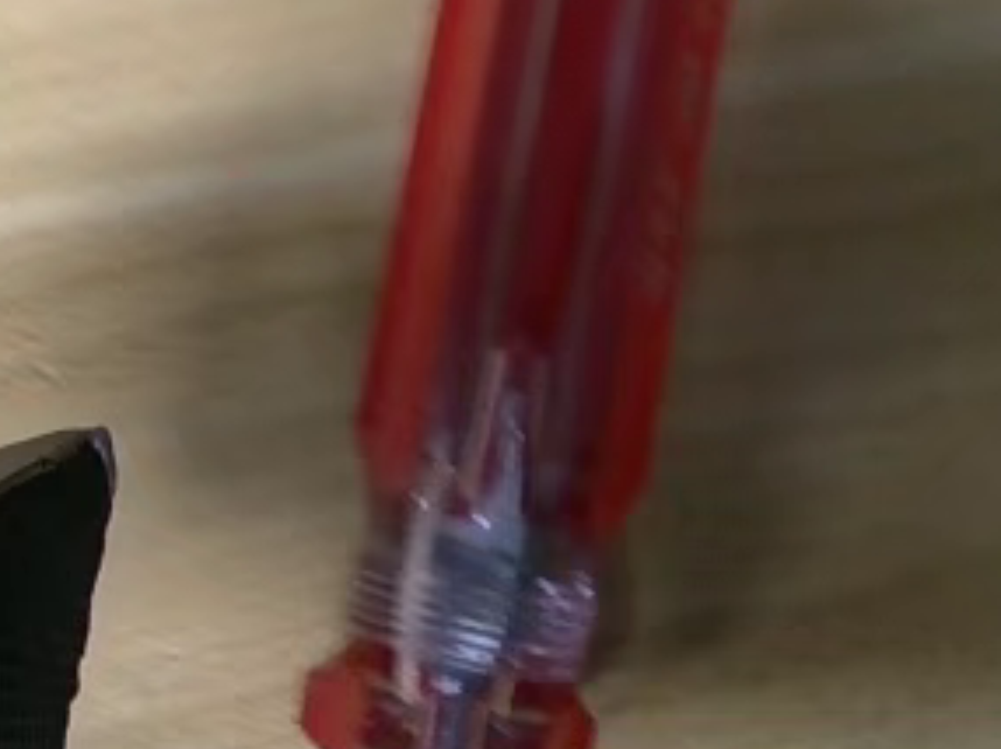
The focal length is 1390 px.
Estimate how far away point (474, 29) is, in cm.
11.1
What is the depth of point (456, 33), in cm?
11.2
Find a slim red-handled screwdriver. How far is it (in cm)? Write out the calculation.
Position in the image: (516, 365)
Endpoints: (357, 413), (646, 468)
Size in pixels = √((646 - 357)² + (468 - 413)²) = 294 px
Actual size ≈ 2.4 cm
Depth = focal length · actual size / size in pixels = 1390 · 2.4 / 294 = 11.3 cm
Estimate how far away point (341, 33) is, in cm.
12.5
